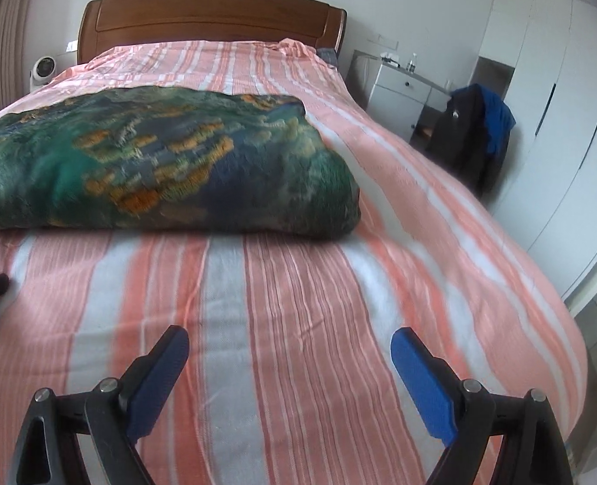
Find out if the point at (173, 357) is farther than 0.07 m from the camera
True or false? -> true
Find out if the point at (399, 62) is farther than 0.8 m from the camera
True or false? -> true
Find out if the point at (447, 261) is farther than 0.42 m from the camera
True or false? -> false
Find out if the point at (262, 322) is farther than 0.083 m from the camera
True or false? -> true
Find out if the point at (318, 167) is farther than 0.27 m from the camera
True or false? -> false
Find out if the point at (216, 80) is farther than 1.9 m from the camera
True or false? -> false
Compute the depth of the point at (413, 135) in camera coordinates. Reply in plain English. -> Looks like 1.711 m.
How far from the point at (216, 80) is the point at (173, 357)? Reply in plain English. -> I get 1.020 m.
